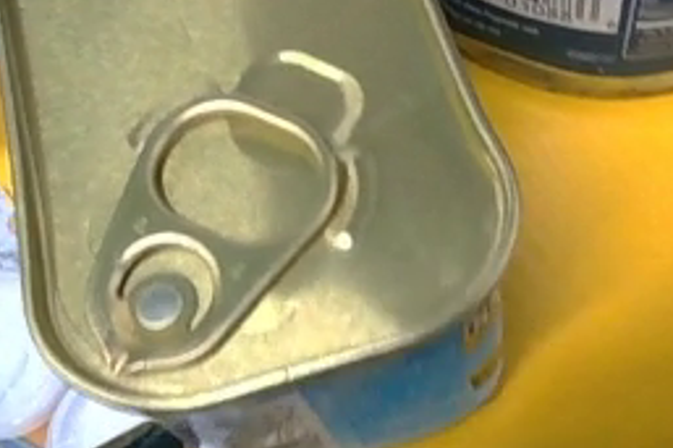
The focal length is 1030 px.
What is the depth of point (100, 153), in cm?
11.6
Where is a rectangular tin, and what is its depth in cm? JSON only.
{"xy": [271, 195], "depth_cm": 11.3}
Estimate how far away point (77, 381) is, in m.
0.10
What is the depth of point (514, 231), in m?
0.11
